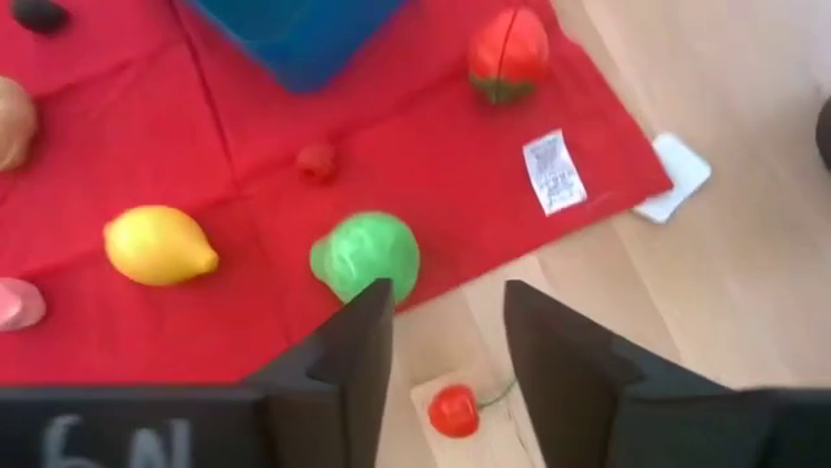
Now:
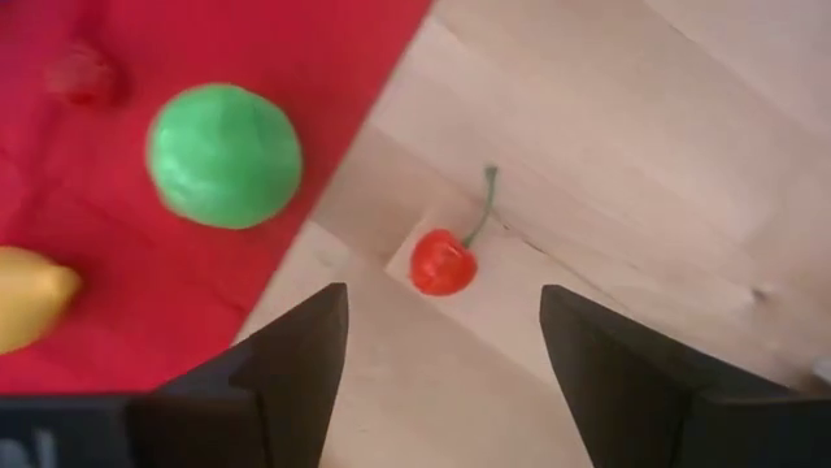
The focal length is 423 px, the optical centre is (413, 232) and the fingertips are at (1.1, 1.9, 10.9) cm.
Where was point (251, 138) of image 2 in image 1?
[398, 261]
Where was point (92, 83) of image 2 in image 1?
[318, 167]
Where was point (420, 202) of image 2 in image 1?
[460, 359]
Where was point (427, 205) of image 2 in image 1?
[464, 364]
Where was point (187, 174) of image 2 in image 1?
[352, 262]
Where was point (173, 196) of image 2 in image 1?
[332, 265]
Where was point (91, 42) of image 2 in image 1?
[334, 145]
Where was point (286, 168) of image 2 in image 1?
[405, 288]
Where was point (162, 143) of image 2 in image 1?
[352, 234]
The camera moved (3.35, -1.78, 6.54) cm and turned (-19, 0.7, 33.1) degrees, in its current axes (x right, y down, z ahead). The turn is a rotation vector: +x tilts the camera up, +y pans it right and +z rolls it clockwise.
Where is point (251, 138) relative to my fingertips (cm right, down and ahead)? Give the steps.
Match in image 1: (398, 261)
Lens distortion: small
Without the rotation = (398, 261) rotated by (19, -0.7, -33.1) degrees = (371, 131)
Disparity in x = 371 - 251 = 120 px
Pixels from centre = 371 - 413 = -42 px
Depth = (focal length × move right - pixels from centre × move ahead) / disparity = (423 × 3.35 - (-42) × 6.54) / 120 = (1417.05 - (-274.68)) / 120 = 1691.73 / 120 = 14.1 cm
Right of the camera = (x - centre x) × depth / focal length = (251 - 413) × 14.1 / 423 = -5.4 cm
Down from the camera = (y - centre y) × depth / focal length = (138 - 232) × 14.1 / 423 = -3.1 cm
Offset = (right, down, depth) - fingertips = (-5.4, -3.1, 14.1) - (1.1, 1.9, 10.9) = (-6.5, -5.0, 3.2) cm
Between the fingers? no
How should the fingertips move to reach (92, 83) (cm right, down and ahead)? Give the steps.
Match in image 1: (318, 167)
Lens distortion: small
Without the rotation = (318, 167) rotated by (19, -0.7, -33.1) degrees = (240, 92)
Disparity in x = 240 - 92 = 148 px
Pixels from centre = 240 - 413 = -173 px
Depth = (focal length × move right - pixels from centre × move ahead) / disparity = (423 × 3.35 - (-173) × 6.54) / 148 = (1417.05 - (-1131.42)) / 148 = 2548.47 / 148 = 17.2 cm
Right of the camera ≈ -13.2 cm
Down from the camera ≈ -6.1 cm
Offset = (right, down, depth) - fingertips = (-13.2, -6.1, 17.2) - (1.1, 1.9, 10.9) = (-14.3, -8.0, 6.3) cm
Between the fingers? no
